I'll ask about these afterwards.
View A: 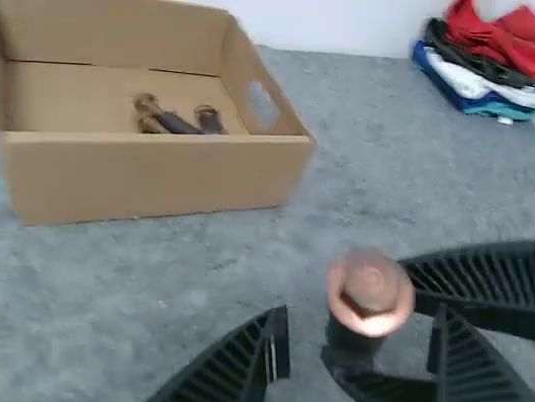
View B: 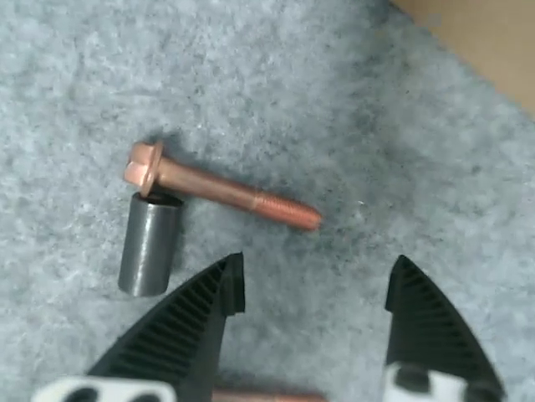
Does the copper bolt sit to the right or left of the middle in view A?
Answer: Right.
